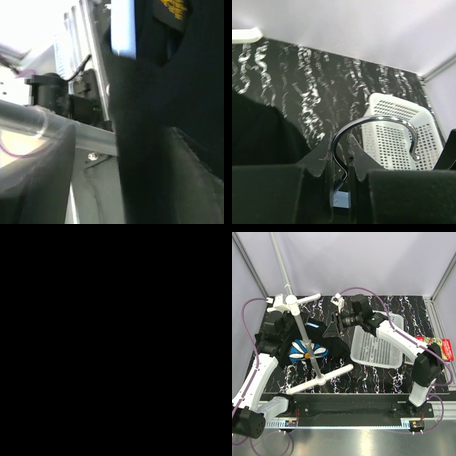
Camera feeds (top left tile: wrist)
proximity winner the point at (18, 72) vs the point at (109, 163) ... point at (109, 163)
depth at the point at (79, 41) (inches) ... 25.7
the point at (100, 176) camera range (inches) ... 20.6
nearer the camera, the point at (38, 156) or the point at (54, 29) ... point at (38, 156)
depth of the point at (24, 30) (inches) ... 29.8
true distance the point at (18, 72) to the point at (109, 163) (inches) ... 18.0
